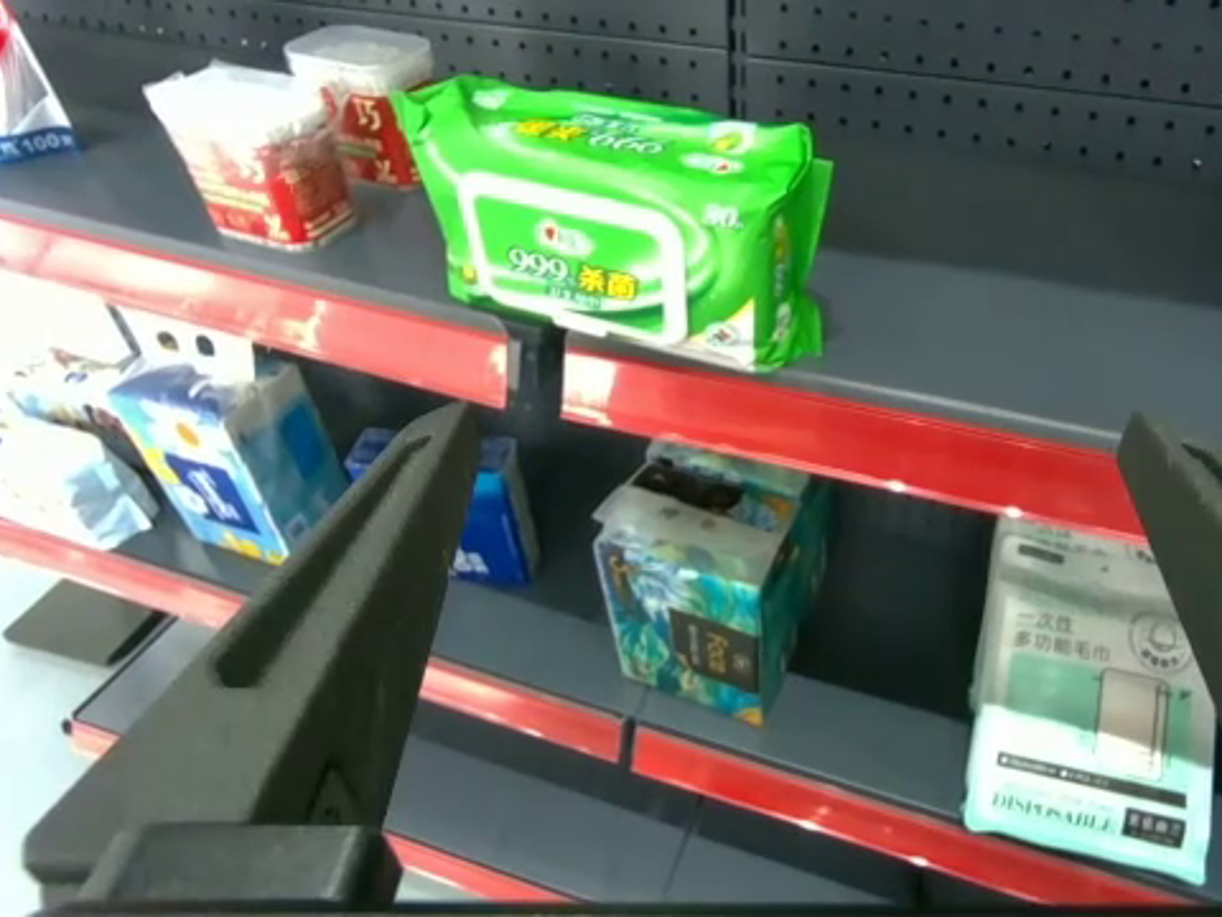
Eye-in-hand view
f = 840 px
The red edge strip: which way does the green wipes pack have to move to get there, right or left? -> Right
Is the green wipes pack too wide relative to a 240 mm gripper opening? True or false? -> False
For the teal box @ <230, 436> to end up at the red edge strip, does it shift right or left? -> Right
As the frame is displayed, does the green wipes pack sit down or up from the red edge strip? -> Up
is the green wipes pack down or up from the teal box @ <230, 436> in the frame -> Up
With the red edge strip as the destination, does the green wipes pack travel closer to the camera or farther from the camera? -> Farther
